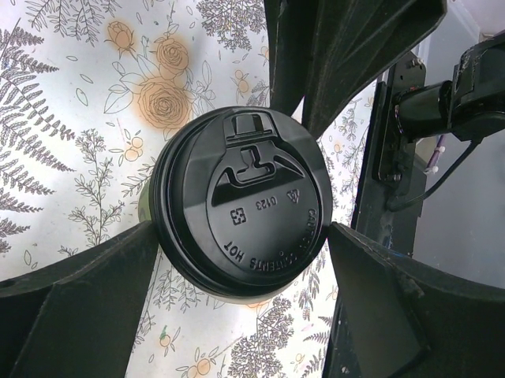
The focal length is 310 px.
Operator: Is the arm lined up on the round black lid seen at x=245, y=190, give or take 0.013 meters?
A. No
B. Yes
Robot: A
